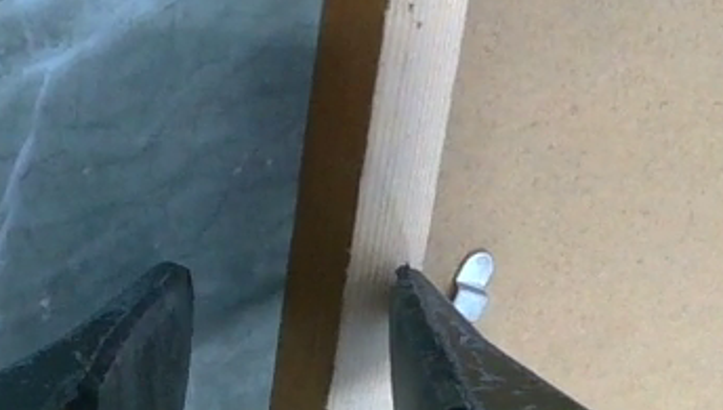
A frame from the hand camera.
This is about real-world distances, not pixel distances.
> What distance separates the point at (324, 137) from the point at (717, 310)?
about 117 mm
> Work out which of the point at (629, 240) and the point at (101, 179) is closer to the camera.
the point at (101, 179)
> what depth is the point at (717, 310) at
about 219 mm
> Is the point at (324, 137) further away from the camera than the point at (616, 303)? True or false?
false
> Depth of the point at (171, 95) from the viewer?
about 142 mm
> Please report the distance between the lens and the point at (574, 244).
about 188 mm
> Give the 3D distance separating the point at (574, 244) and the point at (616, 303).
about 23 mm
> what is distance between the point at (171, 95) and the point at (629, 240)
about 105 mm
